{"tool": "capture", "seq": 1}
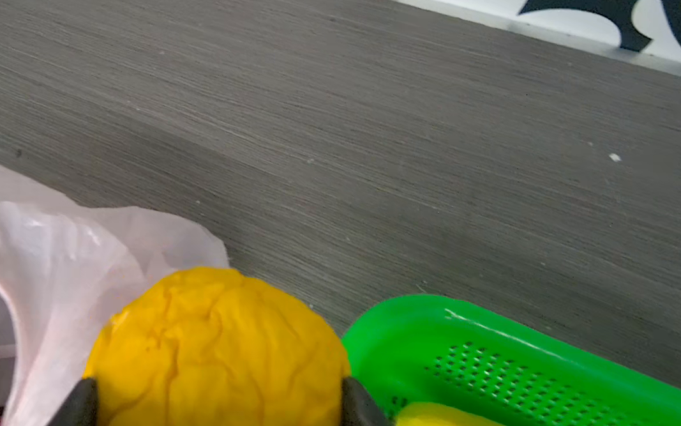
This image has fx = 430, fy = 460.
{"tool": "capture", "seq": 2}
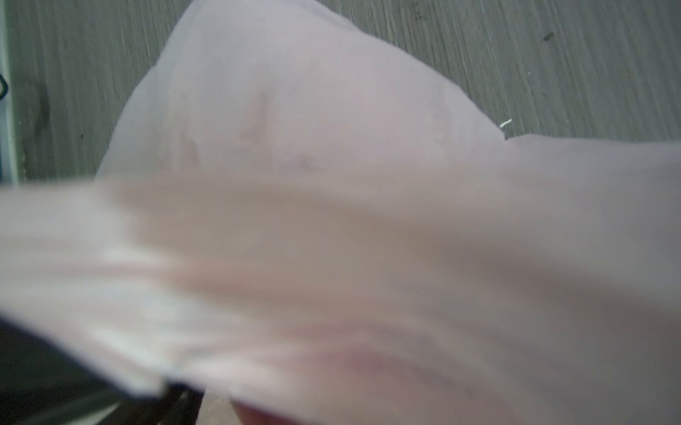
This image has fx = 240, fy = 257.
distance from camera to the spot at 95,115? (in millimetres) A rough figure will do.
Estimated at 160 millimeters.

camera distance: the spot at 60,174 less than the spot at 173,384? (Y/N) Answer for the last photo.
N

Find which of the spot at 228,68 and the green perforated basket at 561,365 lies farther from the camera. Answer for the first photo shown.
The spot at 228,68.

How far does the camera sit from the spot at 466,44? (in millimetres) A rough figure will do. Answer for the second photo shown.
Around 175 millimeters.

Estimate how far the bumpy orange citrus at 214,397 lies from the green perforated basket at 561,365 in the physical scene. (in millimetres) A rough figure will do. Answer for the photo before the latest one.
About 250 millimeters apart.

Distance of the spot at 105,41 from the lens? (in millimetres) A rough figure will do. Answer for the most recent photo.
Somewhere near 165 millimeters.

